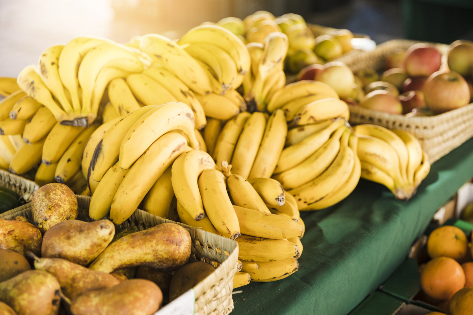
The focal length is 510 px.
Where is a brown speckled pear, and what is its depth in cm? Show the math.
Location: (148, 249)
Edges: (90, 265), (190, 241)
Apparent size = √((190 − 90)² + (265 − 241)²) = 103 px
True size ≈ 12.2 cm
Depth = focal length × true size / apparent size = 510 × 12.2 / 103 = 60.4 cm
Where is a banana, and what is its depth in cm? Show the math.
Location: (145, 175)
Edges: (110, 219), (178, 134)
Apparent size = √((178 − 110)² + (219 − 134)²) = 109 px
True size ≈ 14.6 cm
Depth = focal length × true size / apparent size = 510 × 14.6 / 109 = 68.3 cm
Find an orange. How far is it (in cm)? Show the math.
Location: (442, 278)
Edges: (423, 289), (461, 267)
Apparent size = √((461 − 423)² + (289 − 267)²) = 44 px
True size ≈ 7.1 cm
Depth = focal length × true size / apparent size = 510 × 7.1 / 44 = 82.3 cm
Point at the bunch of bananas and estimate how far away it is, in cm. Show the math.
Location: (392, 158)
Edges: (355, 126), (418, 184)
Apparent size = √((418 − 355)² + (184 − 126)²) = 86 px
True size ≈ 15.6 cm
Depth = focal length × true size / apparent size = 510 × 15.6 / 86 = 92.5 cm
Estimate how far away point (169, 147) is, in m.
0.693
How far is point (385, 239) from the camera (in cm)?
84.3
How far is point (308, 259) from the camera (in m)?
0.770
